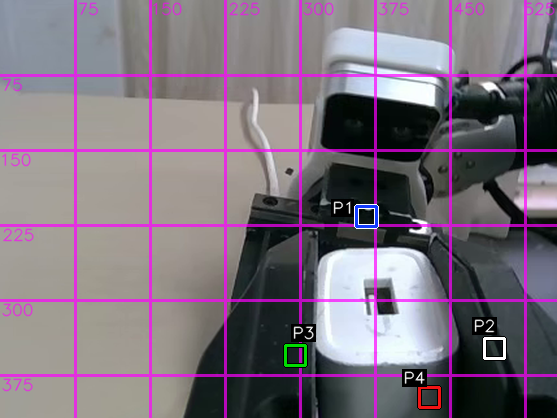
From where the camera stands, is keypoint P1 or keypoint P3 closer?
That's keypoint P3.

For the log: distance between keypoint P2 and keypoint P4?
Roughly 1.6 cm in a straight line.

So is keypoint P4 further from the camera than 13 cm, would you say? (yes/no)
no

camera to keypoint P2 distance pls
Around 6.2 cm.

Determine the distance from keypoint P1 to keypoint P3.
~13.9 cm

